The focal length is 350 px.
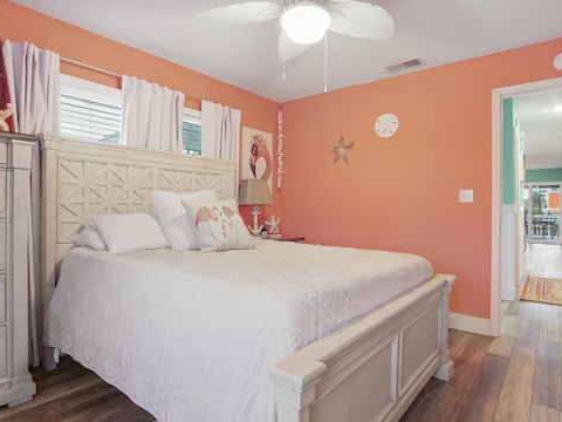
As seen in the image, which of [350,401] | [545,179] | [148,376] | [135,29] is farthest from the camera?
[545,179]

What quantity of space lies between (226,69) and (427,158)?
2.19 meters

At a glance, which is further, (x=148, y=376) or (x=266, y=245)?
(x=266, y=245)

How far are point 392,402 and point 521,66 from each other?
9.46 feet

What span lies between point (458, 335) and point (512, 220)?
190cm

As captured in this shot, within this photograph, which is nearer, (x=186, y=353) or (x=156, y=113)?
(x=186, y=353)

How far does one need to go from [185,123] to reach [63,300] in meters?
1.98

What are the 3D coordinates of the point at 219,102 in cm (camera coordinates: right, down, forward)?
(-67, -118, 379)

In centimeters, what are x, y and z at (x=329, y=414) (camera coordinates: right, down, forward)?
(17, 69, 118)

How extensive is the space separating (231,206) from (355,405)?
168cm

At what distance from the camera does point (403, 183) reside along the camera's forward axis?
359 centimetres

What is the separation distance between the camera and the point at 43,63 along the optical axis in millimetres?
2460

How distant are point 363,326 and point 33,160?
2311 mm

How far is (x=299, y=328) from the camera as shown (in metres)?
1.17

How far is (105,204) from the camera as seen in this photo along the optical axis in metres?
2.68

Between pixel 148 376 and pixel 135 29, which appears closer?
pixel 148 376

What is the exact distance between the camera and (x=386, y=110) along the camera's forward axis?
145 inches

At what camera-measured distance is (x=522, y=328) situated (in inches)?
124

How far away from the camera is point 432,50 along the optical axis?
3.00 metres

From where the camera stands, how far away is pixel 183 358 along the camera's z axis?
4.62 ft

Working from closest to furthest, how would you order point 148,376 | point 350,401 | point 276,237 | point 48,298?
point 350,401
point 148,376
point 48,298
point 276,237

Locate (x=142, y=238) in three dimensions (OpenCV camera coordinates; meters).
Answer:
(-0.95, 0.19, 2.41)

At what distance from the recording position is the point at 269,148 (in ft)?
14.6
